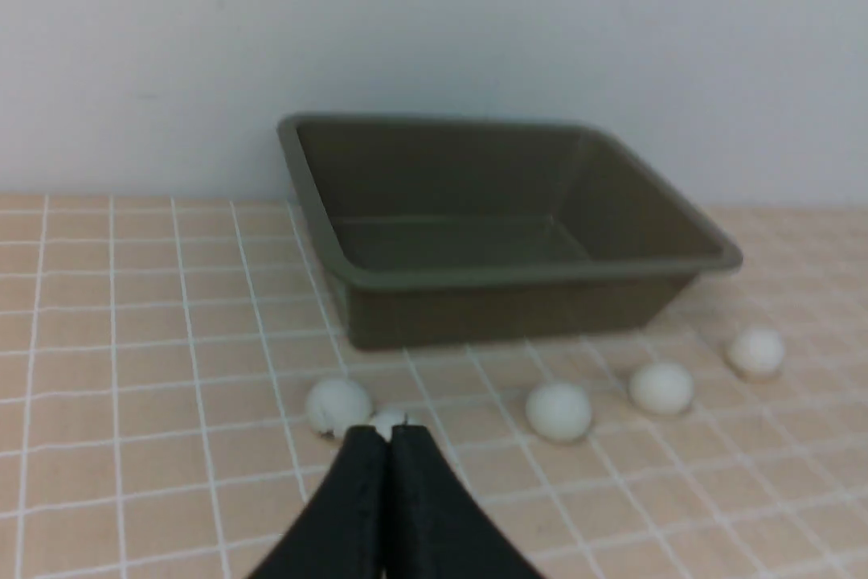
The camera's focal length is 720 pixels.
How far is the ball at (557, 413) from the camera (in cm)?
42.1
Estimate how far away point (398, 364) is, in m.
0.496
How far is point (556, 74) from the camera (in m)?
0.630
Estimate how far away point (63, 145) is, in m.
0.574
